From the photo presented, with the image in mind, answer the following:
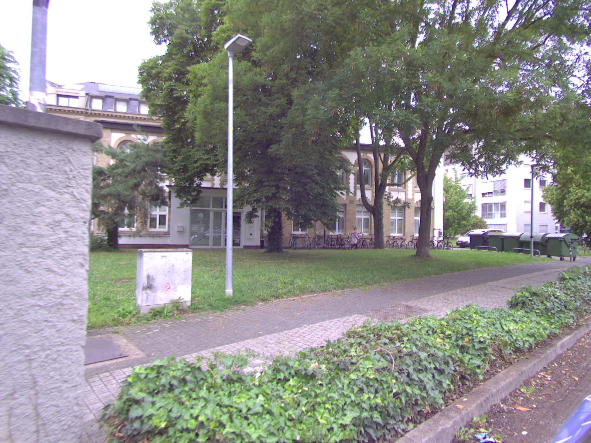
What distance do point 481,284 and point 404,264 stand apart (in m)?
3.97

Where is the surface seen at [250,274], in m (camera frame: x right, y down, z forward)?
(-1.17, 1.35, 9.72)

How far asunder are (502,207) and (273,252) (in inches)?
1785

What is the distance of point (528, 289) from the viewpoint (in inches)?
326

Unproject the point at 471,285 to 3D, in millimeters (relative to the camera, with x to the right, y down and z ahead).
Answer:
(4219, 1463, 8705)

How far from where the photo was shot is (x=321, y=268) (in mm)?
11020

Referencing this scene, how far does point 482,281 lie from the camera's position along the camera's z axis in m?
9.33

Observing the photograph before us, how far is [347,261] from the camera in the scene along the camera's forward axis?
13.7 metres

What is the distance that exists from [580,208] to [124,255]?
3865 centimetres

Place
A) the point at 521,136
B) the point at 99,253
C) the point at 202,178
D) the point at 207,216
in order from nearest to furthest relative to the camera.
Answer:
the point at 521,136 → the point at 99,253 → the point at 202,178 → the point at 207,216

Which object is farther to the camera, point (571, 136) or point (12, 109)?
point (571, 136)

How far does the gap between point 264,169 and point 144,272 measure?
884 cm

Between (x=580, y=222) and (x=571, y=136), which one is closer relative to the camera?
(x=571, y=136)

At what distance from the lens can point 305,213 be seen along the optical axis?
13.0 meters

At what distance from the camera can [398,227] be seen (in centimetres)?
2923

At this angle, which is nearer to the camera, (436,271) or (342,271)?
(342,271)

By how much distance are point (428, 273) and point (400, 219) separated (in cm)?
1921

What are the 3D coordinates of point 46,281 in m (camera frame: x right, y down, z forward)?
(-5.49, 1.28, 8.20)

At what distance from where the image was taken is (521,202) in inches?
1934

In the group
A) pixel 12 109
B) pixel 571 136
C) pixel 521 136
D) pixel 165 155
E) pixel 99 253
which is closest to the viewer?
pixel 12 109

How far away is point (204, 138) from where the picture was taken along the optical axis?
1313cm

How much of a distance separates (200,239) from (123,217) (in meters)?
8.24

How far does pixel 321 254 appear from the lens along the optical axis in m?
17.2
